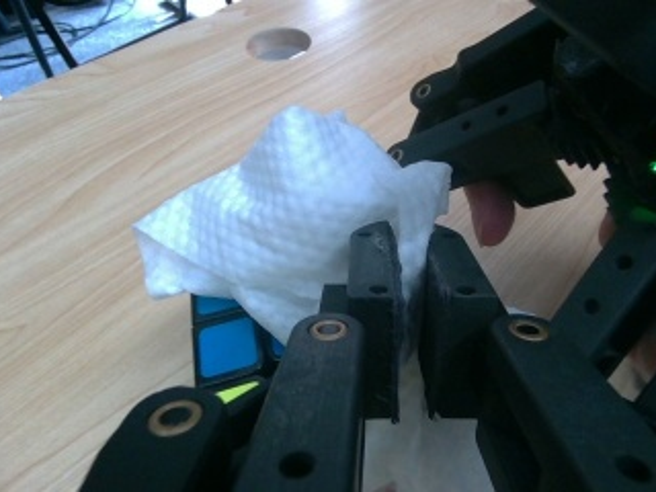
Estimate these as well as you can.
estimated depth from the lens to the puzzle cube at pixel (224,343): 104 millimeters
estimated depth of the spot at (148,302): 206 millimeters
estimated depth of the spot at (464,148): 118 millimeters
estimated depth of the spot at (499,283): 198 millimeters
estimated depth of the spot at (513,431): 64 millimeters
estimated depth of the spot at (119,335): 197 millimeters
